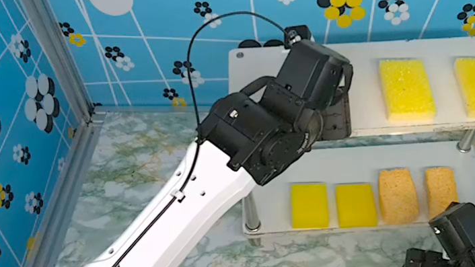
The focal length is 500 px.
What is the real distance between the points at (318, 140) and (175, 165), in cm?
57.5
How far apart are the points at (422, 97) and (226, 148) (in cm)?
37.9
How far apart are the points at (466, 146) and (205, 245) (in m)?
0.585
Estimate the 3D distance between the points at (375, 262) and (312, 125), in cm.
50.0
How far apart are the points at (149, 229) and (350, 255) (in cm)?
59.7
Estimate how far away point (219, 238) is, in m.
1.009
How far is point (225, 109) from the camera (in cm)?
48.7
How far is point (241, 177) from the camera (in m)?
0.467
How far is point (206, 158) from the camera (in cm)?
47.0
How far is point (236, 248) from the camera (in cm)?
98.8
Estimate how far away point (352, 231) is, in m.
1.009
